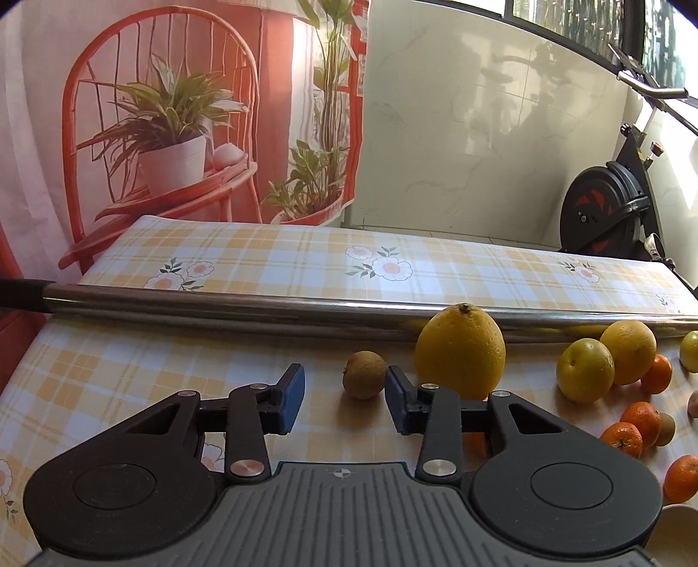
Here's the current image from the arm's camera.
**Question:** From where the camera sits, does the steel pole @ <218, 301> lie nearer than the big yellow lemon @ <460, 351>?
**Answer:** No.

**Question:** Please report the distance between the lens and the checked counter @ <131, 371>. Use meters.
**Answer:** 0.186 metres.

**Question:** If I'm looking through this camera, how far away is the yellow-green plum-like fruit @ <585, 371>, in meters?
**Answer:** 0.168 metres.

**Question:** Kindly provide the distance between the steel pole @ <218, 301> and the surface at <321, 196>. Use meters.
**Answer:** 0.763 metres.

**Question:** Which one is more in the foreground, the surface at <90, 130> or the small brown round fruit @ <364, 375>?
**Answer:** The small brown round fruit @ <364, 375>.

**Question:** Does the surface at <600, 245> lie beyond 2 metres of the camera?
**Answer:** No.

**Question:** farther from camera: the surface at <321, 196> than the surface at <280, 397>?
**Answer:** Yes.

